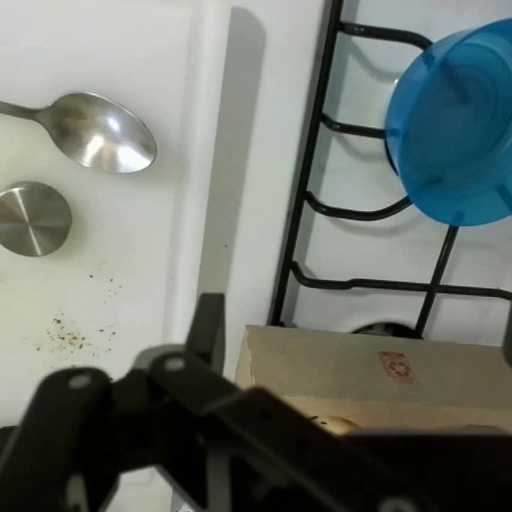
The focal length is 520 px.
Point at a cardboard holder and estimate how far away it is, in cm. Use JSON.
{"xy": [318, 365], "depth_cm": 36.6}
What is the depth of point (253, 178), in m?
0.370
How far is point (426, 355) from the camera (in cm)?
40.1
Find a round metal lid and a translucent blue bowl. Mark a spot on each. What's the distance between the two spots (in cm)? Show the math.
Round metal lid: pixel (30, 219), depth ≈ 30.5 cm
Translucent blue bowl: pixel (490, 121), depth ≈ 35.2 cm
Offset in the image plane ≈ 29.6 cm
Depth offset = 35.2 − 30.5 = 4.7 cm
Straight-line distance = √(offset in the image plane² + depth offset²) = √(29.6² + 4.7²) = 30.0 cm
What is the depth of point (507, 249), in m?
0.449
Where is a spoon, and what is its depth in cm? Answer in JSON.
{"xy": [96, 132], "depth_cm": 28.4}
